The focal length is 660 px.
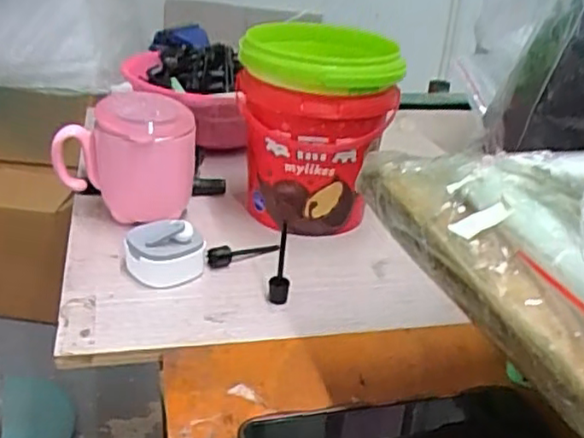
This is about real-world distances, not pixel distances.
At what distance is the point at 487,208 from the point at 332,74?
0.236 meters

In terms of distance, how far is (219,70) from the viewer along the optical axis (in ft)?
2.226

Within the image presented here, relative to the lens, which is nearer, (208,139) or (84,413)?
(208,139)

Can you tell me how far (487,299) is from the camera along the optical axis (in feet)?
0.806

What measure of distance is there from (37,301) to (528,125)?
133.6 centimetres

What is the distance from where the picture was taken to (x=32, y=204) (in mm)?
1484

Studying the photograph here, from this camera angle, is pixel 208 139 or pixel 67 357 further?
pixel 208 139

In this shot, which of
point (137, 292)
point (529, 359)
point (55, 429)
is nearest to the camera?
point (529, 359)

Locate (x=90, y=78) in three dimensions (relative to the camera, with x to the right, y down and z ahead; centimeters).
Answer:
(-50.3, -35.1, 166.2)

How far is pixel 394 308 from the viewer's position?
1.592ft

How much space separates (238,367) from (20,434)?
0.982 meters

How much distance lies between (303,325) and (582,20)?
26.3 centimetres

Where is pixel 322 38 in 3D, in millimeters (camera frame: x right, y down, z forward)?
(26, -154, 564)

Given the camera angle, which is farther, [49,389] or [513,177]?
[49,389]

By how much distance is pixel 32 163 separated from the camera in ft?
5.168

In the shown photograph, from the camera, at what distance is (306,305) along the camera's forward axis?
47.4 cm

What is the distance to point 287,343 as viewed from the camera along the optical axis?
16.91 inches

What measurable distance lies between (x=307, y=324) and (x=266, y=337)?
34mm

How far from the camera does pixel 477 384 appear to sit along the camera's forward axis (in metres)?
0.388

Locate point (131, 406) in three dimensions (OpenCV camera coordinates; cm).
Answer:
(-32.7, 38.2, 134.4)

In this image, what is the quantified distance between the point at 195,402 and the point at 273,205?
220 mm

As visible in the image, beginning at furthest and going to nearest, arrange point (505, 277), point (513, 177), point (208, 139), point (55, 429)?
point (55, 429), point (208, 139), point (513, 177), point (505, 277)

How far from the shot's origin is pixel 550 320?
22.3 centimetres
